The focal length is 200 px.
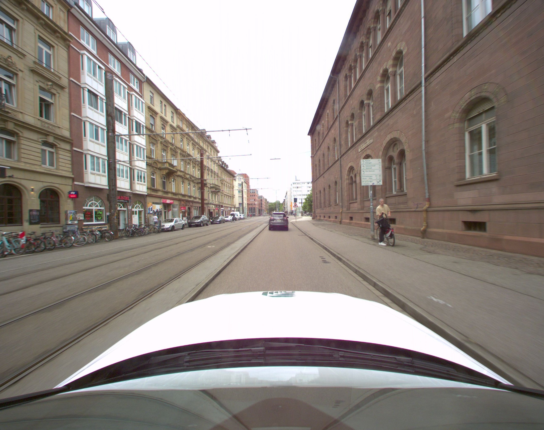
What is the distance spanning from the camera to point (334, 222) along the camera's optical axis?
23337 millimetres

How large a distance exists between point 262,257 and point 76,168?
19283mm

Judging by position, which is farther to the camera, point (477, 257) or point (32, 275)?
point (477, 257)

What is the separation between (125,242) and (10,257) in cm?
392

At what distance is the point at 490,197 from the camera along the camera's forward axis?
6.64m

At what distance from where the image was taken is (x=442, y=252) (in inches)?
242

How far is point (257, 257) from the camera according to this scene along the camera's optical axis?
675 cm

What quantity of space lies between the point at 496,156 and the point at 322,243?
6.43 meters

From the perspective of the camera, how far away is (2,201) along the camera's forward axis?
12296mm

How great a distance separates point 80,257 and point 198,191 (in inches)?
1443

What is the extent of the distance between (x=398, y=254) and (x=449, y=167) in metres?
4.99

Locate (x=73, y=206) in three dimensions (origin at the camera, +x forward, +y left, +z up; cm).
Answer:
(1625, 1612, 56)

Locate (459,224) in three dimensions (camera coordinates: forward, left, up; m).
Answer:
(7.73, -6.96, -0.39)

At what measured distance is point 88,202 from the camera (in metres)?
19.0

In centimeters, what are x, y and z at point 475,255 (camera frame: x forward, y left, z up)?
(561, -551, -114)

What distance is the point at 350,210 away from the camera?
19.6 m

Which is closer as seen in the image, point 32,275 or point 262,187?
point 32,275

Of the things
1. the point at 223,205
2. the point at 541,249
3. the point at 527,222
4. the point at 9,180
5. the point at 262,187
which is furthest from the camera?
the point at 223,205

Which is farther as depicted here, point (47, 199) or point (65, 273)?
point (47, 199)

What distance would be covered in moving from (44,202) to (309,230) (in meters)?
19.4

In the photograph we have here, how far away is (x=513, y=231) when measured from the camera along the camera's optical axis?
5.91 meters

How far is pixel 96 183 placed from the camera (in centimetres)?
1780

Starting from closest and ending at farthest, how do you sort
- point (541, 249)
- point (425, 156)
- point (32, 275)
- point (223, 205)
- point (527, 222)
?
point (32, 275)
point (541, 249)
point (527, 222)
point (425, 156)
point (223, 205)
